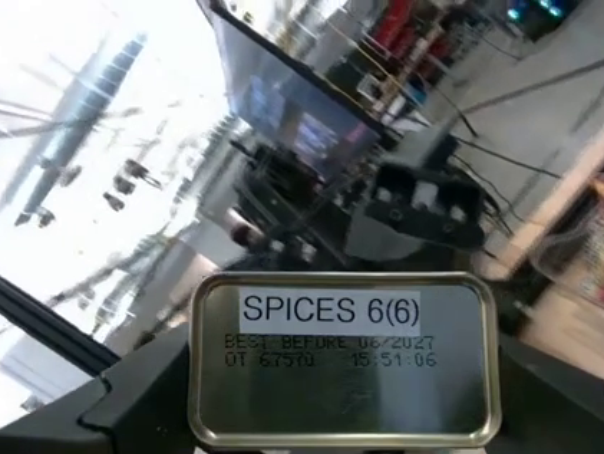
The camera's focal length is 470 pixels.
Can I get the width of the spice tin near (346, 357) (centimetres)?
3.2 centimetres
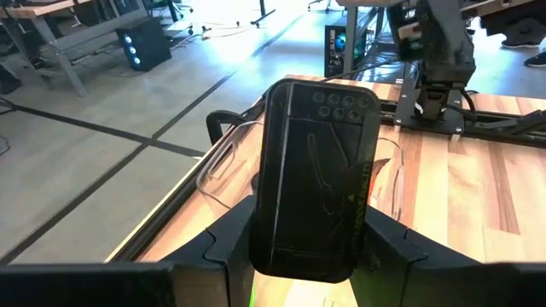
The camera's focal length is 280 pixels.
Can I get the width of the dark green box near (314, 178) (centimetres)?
3.1 centimetres
